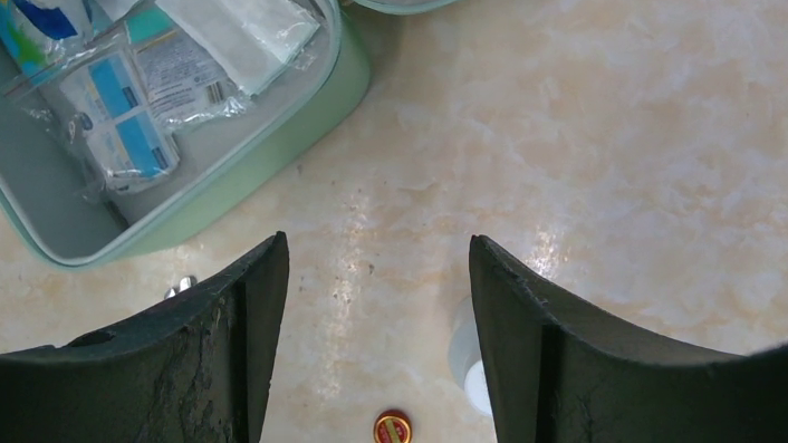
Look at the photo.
> A robot computes the horizontal offset from the medicine kit at (138, 75) to the small white bottle at (464, 356) in image pixels, with x increasing rightward. Is that offset negative or positive?
Positive.
> Is the list [the small white bottle at (464, 356), the medicine kit at (138, 75)] already sorted by image x from largest to smallest, with x growing rightward?
Yes.
